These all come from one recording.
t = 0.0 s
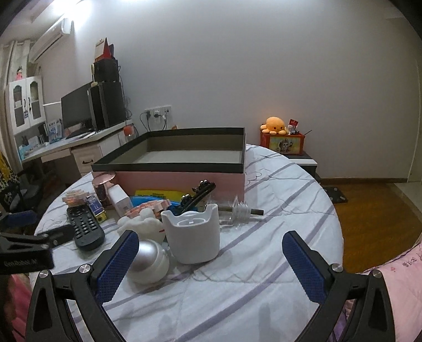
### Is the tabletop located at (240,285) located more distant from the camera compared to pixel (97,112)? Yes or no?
No

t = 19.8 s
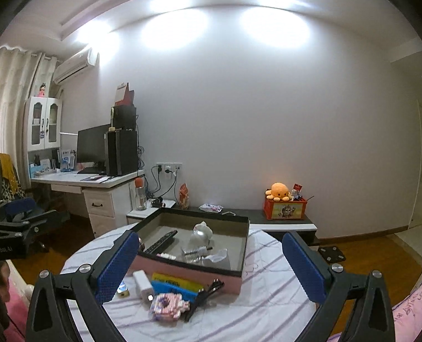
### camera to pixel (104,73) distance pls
141.8 cm.

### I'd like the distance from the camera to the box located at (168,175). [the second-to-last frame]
Looks like 23.5 cm.

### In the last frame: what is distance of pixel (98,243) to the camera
I'd say 36.5 cm.

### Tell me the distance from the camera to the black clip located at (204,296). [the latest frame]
That's 21.9 cm.

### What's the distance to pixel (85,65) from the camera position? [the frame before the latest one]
112.1 cm, roughly.

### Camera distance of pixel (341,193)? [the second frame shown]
Pixel (341,193) sits about 129.8 cm away.

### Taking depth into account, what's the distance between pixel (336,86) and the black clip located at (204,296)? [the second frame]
Just about 183.2 cm.

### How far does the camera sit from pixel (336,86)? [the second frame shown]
115.0 cm from the camera.

